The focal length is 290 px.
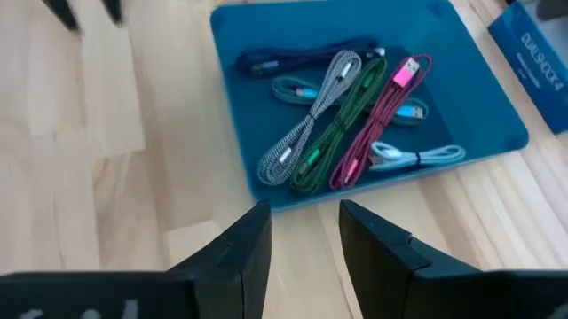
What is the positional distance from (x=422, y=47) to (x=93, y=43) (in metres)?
0.37

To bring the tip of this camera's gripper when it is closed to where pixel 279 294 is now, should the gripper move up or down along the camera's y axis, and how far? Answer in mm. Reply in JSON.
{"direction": "down", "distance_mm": 93}

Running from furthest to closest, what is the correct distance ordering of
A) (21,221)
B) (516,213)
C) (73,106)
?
(516,213)
(73,106)
(21,221)

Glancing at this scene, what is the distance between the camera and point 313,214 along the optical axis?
26.5 centimetres

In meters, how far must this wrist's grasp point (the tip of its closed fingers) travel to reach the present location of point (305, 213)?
0.16

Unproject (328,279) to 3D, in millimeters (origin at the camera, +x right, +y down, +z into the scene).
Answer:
(41, 102, 248)

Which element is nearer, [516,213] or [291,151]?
[291,151]

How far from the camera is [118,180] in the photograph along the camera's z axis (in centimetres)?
24.9

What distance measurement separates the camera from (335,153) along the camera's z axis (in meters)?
0.28

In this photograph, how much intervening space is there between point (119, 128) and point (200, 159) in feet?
0.26

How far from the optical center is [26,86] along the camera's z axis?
266mm

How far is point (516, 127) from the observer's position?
0.26 metres

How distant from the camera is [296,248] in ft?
0.83

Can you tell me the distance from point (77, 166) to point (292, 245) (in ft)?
0.65

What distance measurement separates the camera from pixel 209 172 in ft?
0.87

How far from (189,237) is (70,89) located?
18.4 centimetres

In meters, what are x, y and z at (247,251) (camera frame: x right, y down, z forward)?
(-0.008, 0.021, 0.066)

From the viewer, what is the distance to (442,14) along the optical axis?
0.31 meters

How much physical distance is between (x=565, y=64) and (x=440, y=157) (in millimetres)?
204

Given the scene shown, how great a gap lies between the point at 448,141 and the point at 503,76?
0.485 feet

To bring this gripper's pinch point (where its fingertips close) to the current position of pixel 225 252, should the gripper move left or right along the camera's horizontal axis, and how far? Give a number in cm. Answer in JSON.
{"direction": "left", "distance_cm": 2.3}

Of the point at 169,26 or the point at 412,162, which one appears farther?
the point at 169,26

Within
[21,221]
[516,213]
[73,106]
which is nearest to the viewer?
[21,221]

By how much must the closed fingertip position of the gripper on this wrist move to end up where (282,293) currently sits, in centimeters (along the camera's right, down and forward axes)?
(-1.0, 9.2, 13.1)

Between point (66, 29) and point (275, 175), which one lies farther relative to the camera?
point (66, 29)

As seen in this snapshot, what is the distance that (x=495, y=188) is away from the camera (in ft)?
1.01

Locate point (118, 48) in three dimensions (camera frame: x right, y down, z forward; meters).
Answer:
(-0.169, -0.117, 0.296)
